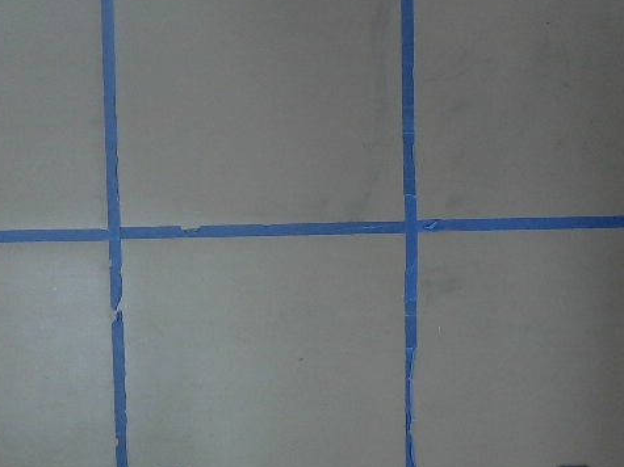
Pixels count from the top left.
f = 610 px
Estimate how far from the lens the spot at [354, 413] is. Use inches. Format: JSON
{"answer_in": 20.0}
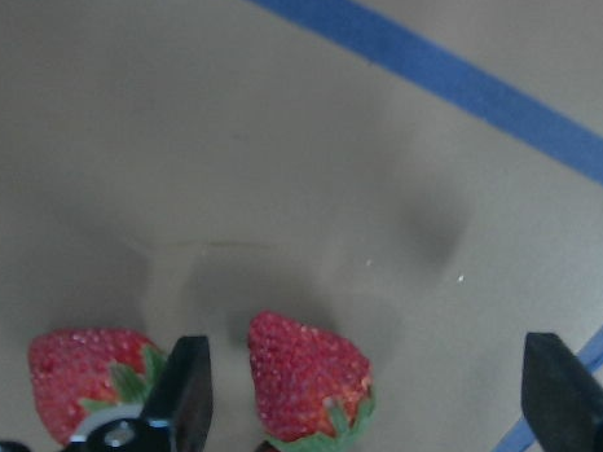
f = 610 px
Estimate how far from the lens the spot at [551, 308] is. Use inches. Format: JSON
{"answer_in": 6.5}
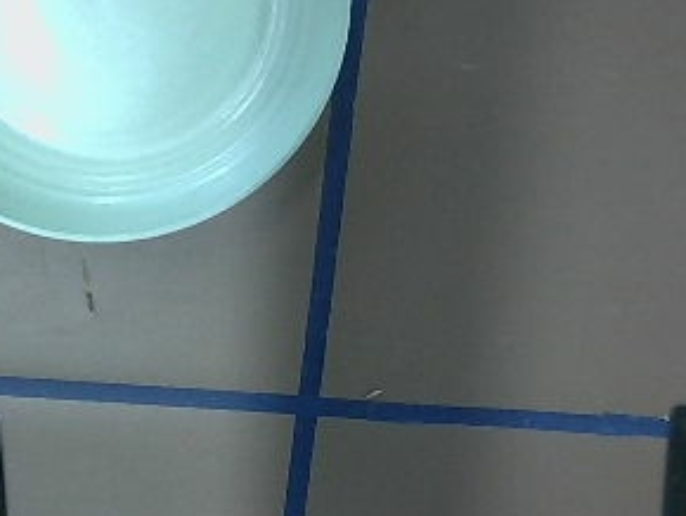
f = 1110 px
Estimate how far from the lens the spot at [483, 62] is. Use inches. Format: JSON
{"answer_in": 18.2}
